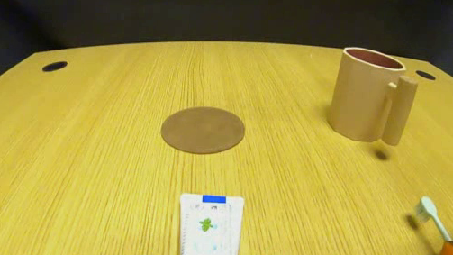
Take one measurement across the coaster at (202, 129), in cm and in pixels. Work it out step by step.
Real span ≈ 8.7 cm
Edge pixels: (161, 130), (244, 130)
Span in the image = 244 - 161 = 83 px
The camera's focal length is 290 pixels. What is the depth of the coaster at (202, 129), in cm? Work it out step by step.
Distance = focal length · real span / span in the image = 290 · 8.7 / 83 = 30.4 cm
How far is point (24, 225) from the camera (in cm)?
19.0
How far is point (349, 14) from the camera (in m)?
0.543
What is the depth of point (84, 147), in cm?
27.6
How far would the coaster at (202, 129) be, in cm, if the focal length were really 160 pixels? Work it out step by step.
Distance = focal length · real span / span in the image = 160 · 8.7 / 83 = 16.8 cm
